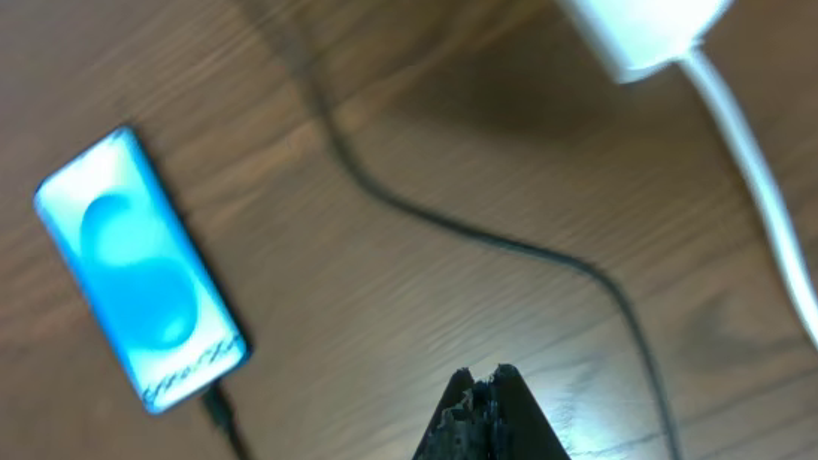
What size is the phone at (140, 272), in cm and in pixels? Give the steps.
Actual span ≈ 15.6 cm
Edges: (77, 157), (204, 388)
Span in pixels = √((204 − 77)² + (388 − 157)²) = 264 px
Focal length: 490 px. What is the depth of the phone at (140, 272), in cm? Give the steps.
Depth = focal length × actual span / span in pixels = 490 × 15.6 / 264 = 29.0 cm
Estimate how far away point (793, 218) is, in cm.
24.9
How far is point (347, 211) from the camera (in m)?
0.276
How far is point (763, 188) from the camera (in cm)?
24.7
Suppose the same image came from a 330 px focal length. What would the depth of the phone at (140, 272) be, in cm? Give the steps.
Depth = focal length × actual span / span in pixels = 330 × 15.6 / 264 = 19.5 cm
